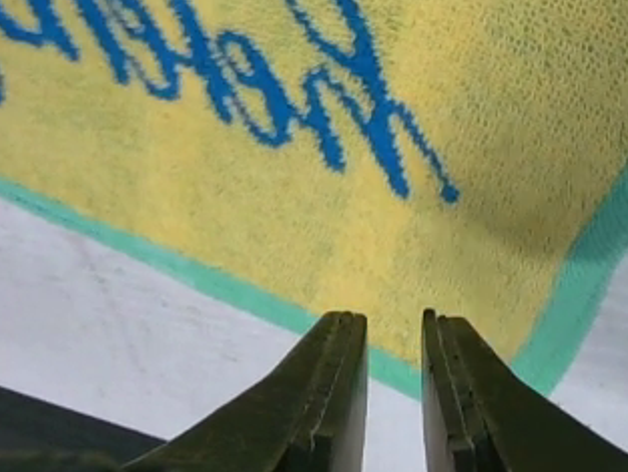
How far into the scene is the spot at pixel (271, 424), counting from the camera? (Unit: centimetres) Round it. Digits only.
9
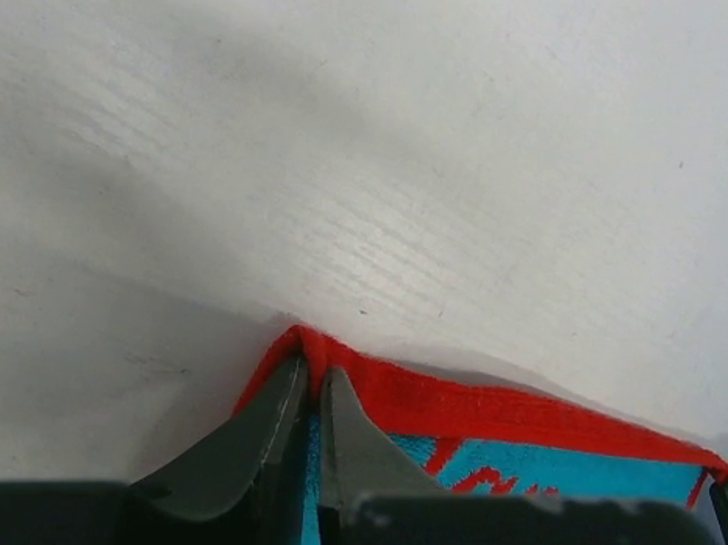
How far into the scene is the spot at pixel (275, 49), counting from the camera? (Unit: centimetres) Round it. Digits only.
14
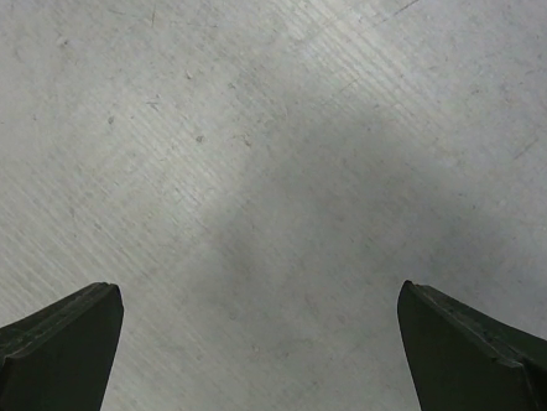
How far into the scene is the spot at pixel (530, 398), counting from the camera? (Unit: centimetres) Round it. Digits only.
8
